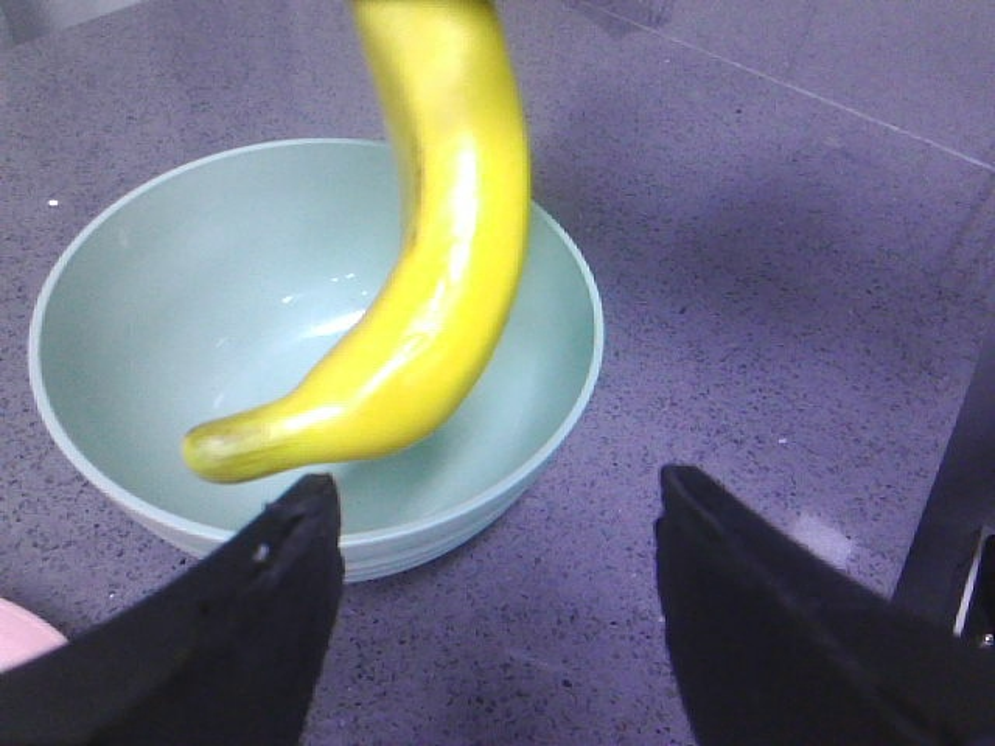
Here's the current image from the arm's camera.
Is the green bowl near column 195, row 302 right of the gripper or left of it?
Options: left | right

left

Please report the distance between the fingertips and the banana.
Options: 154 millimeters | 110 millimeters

110 millimeters

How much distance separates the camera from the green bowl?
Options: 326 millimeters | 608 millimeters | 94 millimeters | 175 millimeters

326 millimeters

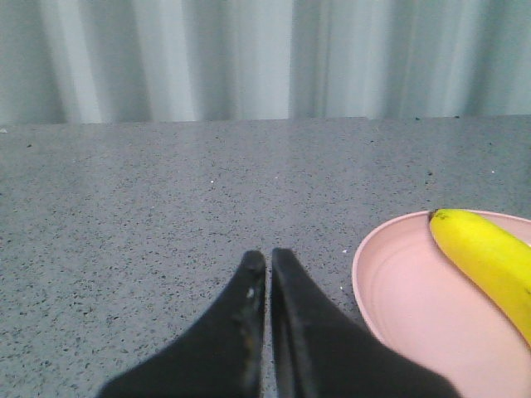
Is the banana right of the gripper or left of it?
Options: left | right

right

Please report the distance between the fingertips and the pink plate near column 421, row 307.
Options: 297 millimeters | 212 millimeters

212 millimeters

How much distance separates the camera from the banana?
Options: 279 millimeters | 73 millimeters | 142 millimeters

279 millimeters

